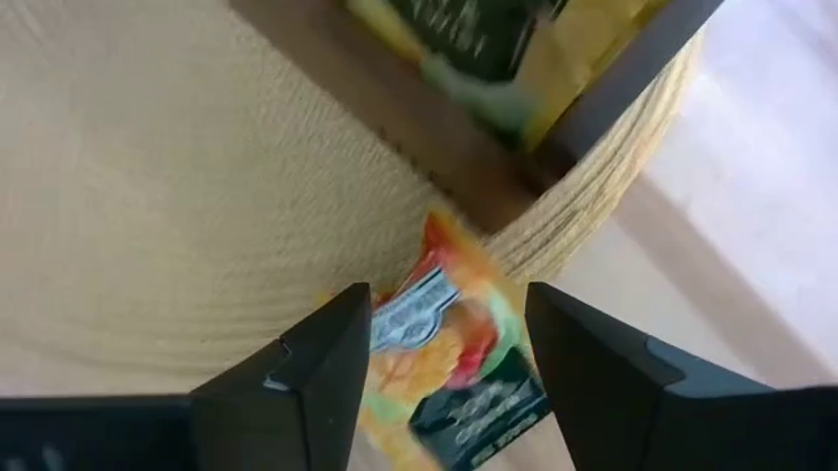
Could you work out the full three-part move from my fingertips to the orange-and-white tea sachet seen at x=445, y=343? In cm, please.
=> Shift 0.3cm left, 1.8cm down and 1.0cm forward.
